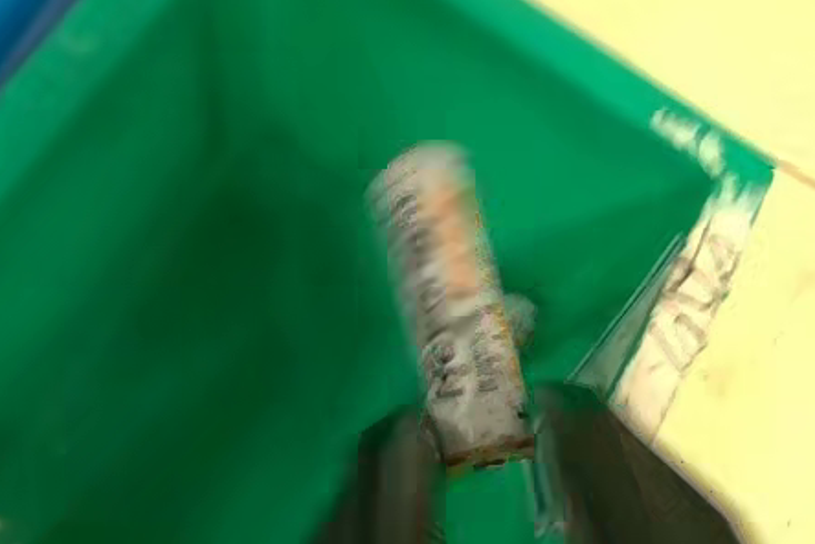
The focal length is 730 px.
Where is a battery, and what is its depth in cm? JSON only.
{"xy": [450, 313], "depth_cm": 10.4}
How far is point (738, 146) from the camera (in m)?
0.14
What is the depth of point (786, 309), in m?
0.25
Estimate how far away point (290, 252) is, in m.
0.20
